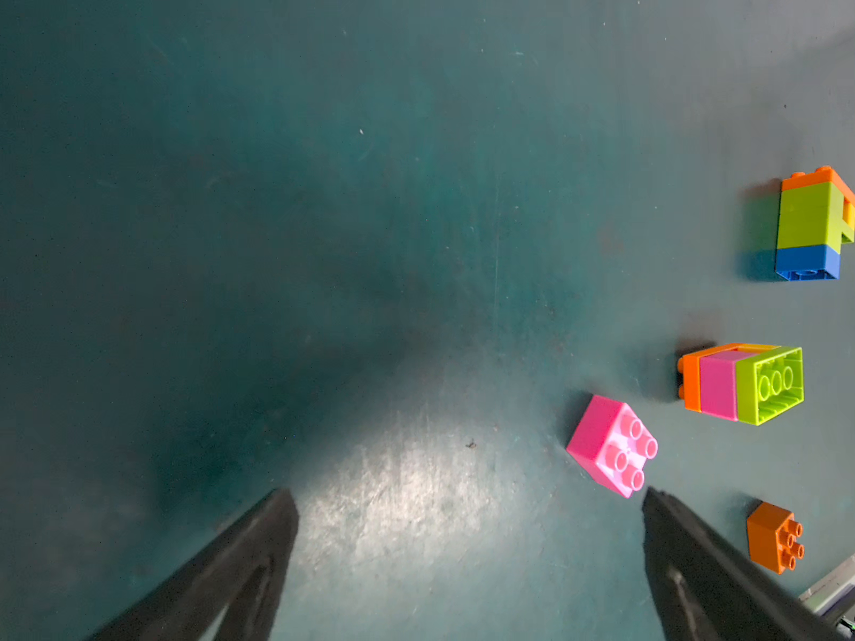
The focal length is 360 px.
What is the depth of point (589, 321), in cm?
18.0
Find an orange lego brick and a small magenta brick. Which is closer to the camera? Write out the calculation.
Orange lego brick: at (775, 530), depth: about 25.3 cm
Small magenta brick: at (611, 446), depth: about 16.3 cm
Comparison: 16.3 < 25.3
Closer: small magenta brick
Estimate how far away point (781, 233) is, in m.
0.291
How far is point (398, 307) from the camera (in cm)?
12.9
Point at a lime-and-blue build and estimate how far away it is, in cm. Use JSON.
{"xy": [817, 198], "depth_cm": 27.5}
